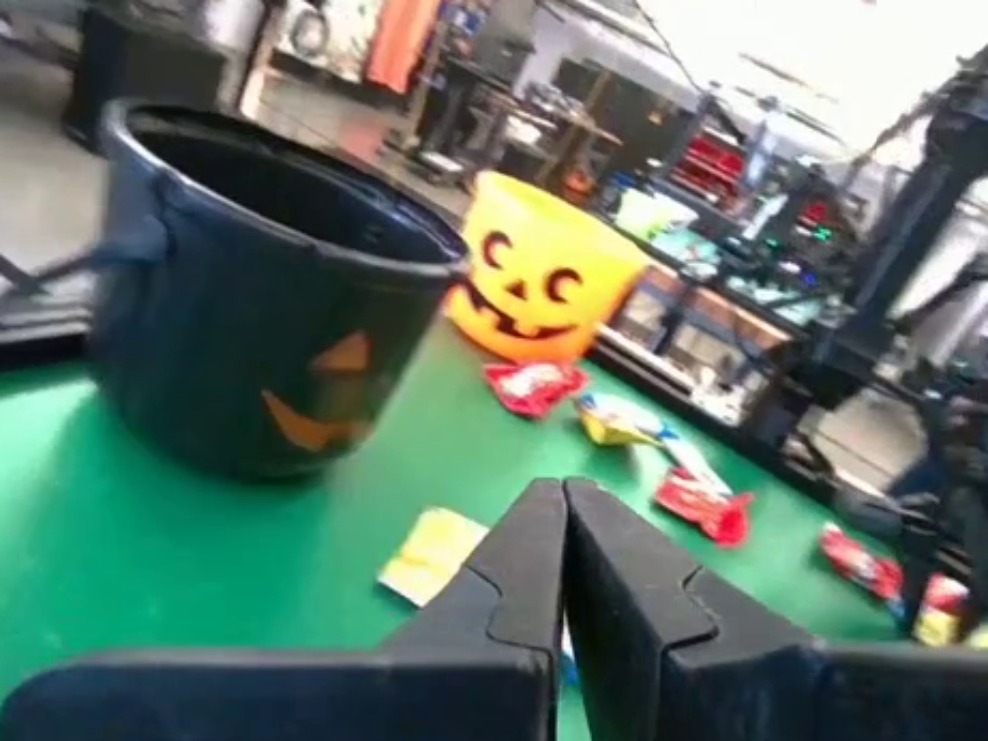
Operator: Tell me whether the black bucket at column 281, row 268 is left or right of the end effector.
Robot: For the black bucket at column 281, row 268, it's left.
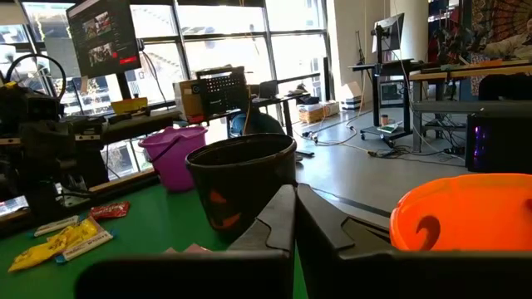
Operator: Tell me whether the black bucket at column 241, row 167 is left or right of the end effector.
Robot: For the black bucket at column 241, row 167, it's left.
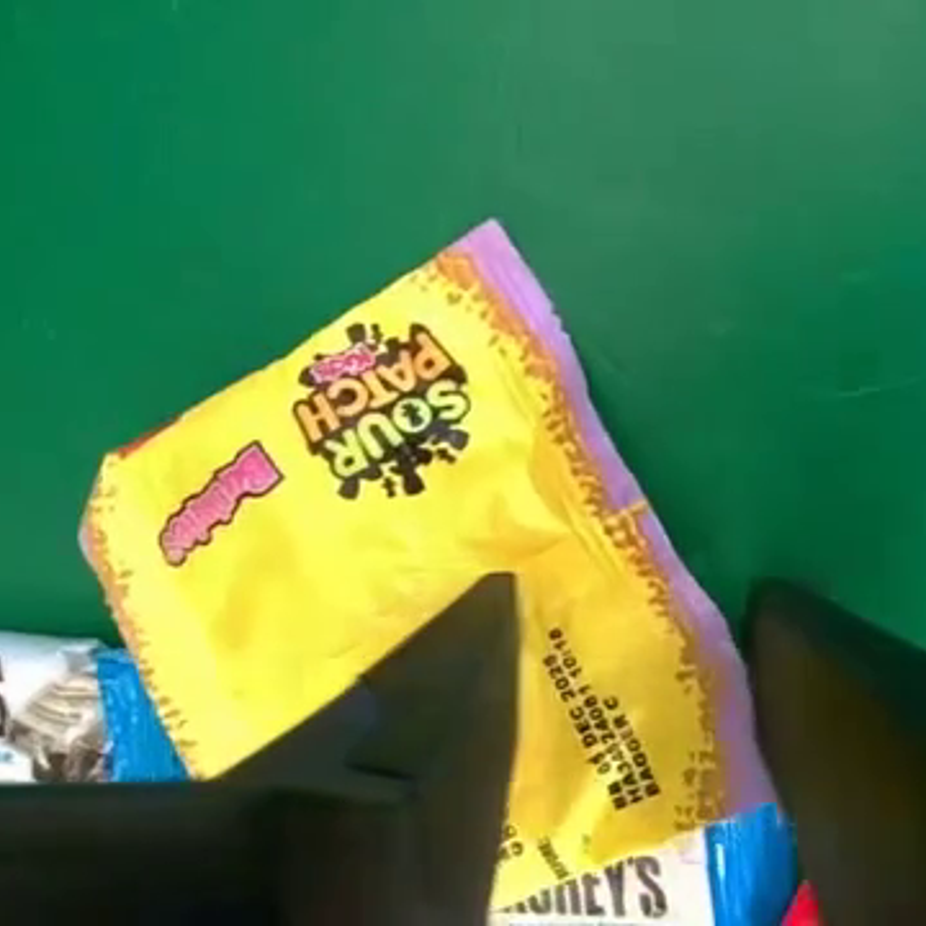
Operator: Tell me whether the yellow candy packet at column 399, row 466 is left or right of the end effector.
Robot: For the yellow candy packet at column 399, row 466, it's left.
